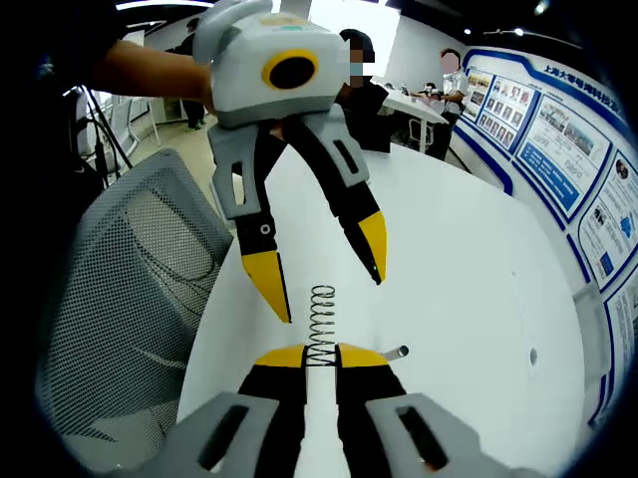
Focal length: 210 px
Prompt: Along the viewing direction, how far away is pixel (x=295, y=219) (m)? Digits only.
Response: 0.335

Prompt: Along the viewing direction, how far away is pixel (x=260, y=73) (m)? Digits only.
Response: 0.069

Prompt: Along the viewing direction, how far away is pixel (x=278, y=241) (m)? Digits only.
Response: 0.302

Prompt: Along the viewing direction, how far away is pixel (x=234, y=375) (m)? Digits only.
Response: 0.180

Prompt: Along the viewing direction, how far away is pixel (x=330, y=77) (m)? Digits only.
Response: 0.087

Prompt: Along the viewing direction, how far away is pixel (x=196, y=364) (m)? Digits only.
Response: 0.176

